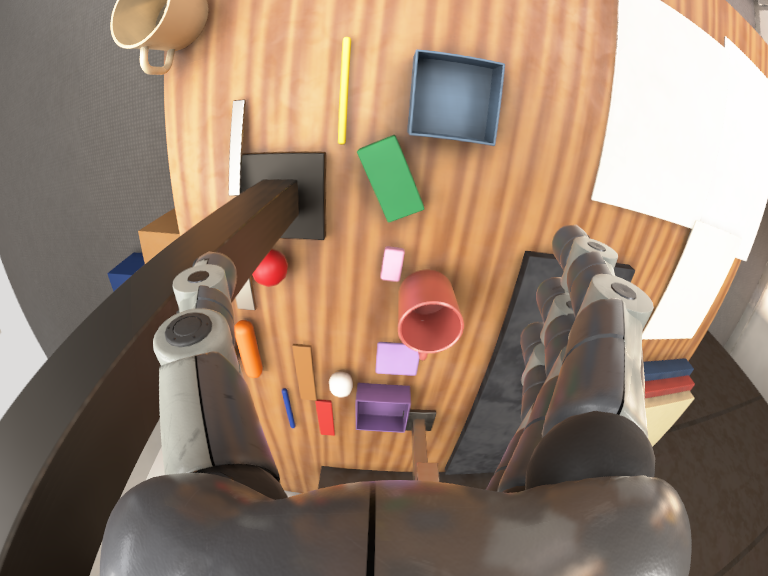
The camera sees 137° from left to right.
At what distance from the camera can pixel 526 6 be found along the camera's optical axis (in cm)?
26.6

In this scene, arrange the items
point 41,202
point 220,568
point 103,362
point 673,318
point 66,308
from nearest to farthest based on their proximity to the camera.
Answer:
point 220,568, point 103,362, point 673,318, point 41,202, point 66,308

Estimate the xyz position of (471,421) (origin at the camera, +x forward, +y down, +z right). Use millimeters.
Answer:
(628, 284, 186)

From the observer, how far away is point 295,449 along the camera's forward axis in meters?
0.751

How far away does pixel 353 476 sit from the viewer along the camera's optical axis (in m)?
0.773

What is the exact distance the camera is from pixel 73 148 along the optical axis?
3.213 ft

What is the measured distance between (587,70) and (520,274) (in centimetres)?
31.9

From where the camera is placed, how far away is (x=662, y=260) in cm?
44.0

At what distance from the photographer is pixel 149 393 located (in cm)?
12.9

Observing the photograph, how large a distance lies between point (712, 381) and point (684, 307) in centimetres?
131.4

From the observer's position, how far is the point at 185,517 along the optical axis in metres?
0.030

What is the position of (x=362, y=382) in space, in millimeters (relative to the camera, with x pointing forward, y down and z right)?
(598, 181, -41)

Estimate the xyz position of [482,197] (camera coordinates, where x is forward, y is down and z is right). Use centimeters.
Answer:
(40.8, -12.2, 13.2)

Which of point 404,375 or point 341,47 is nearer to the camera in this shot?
point 341,47

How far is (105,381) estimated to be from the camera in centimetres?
9.8

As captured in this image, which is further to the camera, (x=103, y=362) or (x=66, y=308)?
(x=66, y=308)

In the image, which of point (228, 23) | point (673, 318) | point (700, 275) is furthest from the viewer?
point (673, 318)

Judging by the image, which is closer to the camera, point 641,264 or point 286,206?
point 286,206

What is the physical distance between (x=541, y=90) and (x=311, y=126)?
301 mm

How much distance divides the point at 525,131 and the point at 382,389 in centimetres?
49.0

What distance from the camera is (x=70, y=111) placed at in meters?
0.876

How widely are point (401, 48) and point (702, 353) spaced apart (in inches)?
86.42

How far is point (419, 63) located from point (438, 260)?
0.270 metres
